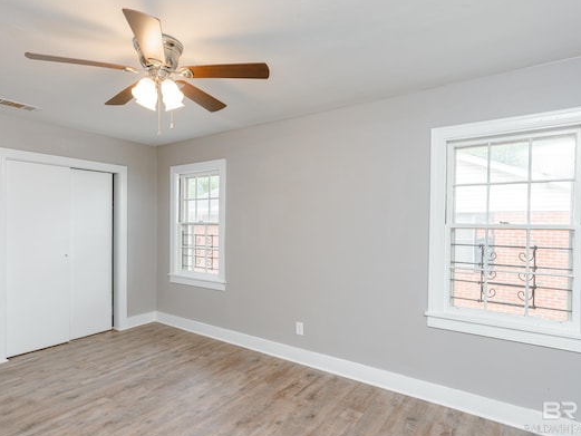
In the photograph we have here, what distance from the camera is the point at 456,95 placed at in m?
2.74

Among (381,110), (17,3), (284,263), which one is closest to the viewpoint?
(17,3)

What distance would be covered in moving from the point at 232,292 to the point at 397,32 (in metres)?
3.10

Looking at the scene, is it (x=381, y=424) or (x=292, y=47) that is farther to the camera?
(x=381, y=424)

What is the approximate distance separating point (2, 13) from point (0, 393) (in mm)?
2878

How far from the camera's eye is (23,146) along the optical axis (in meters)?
3.36

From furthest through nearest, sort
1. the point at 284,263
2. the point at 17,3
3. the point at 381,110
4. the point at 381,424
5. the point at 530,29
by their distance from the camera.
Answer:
1. the point at 284,263
2. the point at 381,110
3. the point at 381,424
4. the point at 530,29
5. the point at 17,3

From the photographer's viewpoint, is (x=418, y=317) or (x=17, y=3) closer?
(x=17, y=3)

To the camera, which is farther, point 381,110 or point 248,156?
point 248,156

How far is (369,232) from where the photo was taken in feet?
10.2

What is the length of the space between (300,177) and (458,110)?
1494mm

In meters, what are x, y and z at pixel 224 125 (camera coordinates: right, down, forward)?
(-0.76, -1.06, 3.79)

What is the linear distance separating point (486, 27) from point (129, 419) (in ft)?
11.3

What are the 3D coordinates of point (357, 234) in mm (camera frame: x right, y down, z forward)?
(608, 154, 3157)

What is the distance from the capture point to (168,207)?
4.61 m

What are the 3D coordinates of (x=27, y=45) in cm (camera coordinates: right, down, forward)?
(-162, -106, 193)

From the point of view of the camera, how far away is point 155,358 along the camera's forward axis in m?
3.45

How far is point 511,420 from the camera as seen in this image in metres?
2.52

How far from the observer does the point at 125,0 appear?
1.57 meters

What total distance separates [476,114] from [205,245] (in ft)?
10.7

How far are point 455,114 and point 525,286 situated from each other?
54.6 inches

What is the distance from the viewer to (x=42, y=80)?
2.44 meters

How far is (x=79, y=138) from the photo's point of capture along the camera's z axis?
3.83 metres
